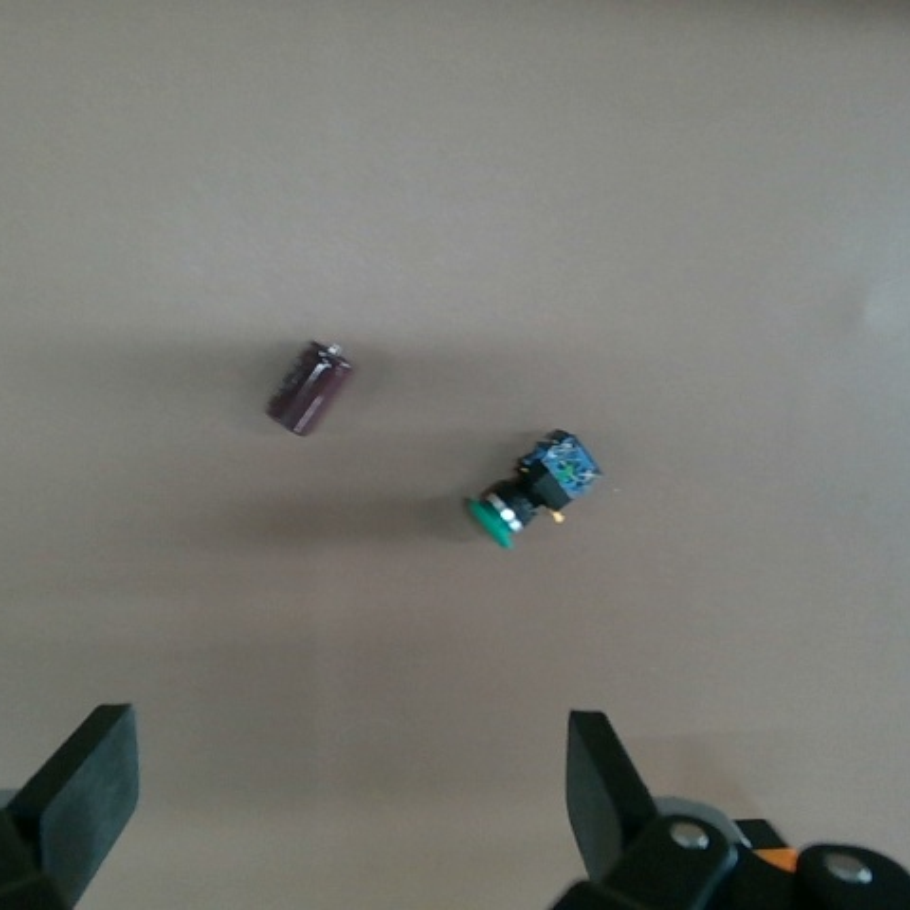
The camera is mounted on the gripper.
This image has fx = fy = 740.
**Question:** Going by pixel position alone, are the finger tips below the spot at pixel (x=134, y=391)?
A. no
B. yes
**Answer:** B

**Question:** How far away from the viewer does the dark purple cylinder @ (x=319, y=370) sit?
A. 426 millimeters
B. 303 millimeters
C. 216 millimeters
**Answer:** A

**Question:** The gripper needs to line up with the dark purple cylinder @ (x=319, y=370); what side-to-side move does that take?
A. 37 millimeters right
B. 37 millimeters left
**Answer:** B

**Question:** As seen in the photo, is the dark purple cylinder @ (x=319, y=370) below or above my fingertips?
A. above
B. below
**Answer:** A

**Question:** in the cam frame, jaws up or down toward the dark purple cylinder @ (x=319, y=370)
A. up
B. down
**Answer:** A

